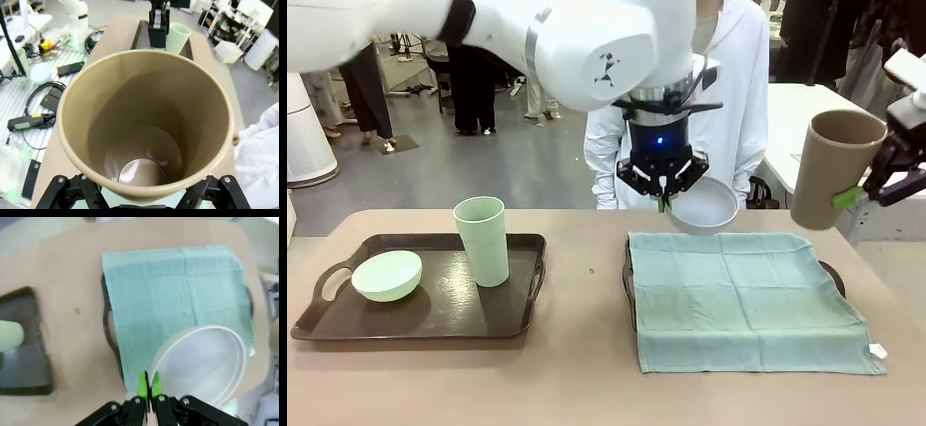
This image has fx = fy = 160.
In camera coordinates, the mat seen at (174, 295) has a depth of 15.6 in.
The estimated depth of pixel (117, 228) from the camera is 14.4 in.
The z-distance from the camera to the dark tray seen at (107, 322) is 14.3 in.
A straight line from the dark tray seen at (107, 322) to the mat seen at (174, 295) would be 7.2 in long.
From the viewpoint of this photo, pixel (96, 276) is 14.1 in away.
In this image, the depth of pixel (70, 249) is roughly 13.4 in.
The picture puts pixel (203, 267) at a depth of 16.2 in.
